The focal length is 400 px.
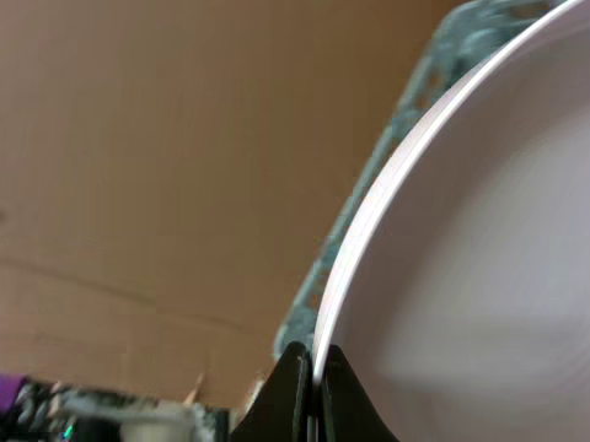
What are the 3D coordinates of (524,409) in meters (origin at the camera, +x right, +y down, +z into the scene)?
(0.082, 0.068, 0.138)

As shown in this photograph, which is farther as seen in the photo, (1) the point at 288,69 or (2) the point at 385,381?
(1) the point at 288,69

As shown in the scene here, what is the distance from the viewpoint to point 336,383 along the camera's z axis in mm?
72

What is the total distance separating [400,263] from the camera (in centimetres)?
10.8

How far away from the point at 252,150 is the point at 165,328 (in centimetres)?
28.4

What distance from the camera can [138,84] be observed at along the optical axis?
47.6cm

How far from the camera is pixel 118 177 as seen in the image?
500mm

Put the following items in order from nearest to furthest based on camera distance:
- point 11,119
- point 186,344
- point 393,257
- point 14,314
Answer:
point 393,257 → point 11,119 → point 14,314 → point 186,344

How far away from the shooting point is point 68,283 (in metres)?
0.516

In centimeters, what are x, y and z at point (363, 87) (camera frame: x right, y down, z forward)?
(10.1, -19.6, 58.2)

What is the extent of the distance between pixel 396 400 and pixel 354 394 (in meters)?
0.058

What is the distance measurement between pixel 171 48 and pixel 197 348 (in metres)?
0.419

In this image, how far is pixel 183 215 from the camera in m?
0.544

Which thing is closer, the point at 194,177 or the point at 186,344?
the point at 194,177

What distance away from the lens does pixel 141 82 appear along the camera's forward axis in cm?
47.7

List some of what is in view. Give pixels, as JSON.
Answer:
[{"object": "plate", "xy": [535, 247]}]

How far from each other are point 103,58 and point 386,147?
341 mm

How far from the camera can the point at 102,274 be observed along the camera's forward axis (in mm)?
528
